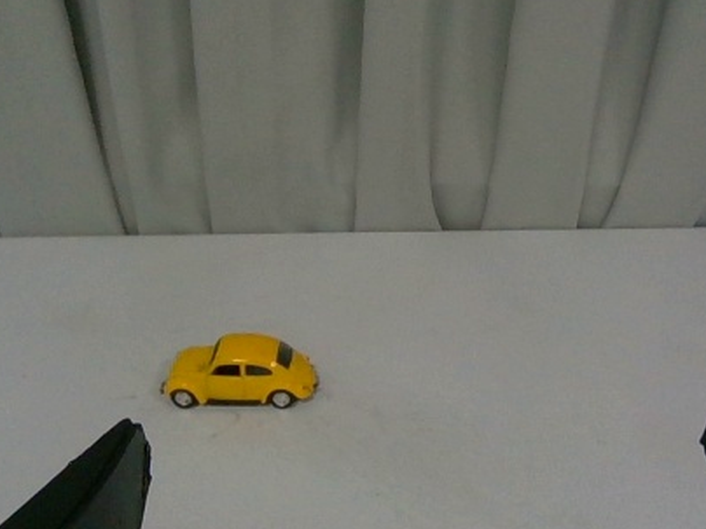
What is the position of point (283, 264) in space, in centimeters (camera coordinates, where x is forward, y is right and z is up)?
(66.8, -6.6, 0.0)

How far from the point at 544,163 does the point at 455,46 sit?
0.433 ft

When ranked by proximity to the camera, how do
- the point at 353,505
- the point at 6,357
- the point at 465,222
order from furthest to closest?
the point at 465,222 > the point at 6,357 > the point at 353,505

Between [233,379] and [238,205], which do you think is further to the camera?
[238,205]

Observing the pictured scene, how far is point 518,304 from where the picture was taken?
61.0 cm

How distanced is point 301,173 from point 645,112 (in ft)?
1.000

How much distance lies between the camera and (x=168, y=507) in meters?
0.411

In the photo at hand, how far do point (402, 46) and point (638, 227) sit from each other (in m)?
0.300

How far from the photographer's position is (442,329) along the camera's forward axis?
572mm

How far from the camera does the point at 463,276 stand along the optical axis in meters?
0.648

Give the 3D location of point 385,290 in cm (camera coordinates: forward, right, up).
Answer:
(62.8, 2.9, -2.4)

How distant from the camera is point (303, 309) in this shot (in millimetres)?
598

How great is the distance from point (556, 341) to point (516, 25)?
0.255 meters

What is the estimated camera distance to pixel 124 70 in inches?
22.35

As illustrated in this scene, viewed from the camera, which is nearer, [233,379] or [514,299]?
[233,379]

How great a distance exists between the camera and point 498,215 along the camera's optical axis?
650mm

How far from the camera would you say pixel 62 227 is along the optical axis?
2.109 feet

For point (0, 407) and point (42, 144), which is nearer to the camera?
point (0, 407)

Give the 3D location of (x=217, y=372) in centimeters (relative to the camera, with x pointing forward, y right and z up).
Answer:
(45.7, -8.9, -7.1)

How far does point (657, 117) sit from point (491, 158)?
14.5 centimetres

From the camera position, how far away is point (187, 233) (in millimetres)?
671

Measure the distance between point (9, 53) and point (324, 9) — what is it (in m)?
0.254

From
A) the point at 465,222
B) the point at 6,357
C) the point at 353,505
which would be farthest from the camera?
the point at 465,222
